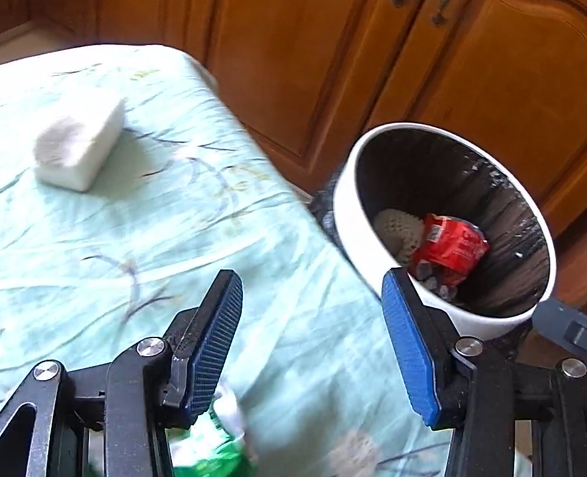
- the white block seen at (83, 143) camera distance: 8.3 in.
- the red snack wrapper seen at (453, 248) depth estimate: 12.8 in.
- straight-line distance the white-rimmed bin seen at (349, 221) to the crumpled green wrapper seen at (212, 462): 6.7 in.
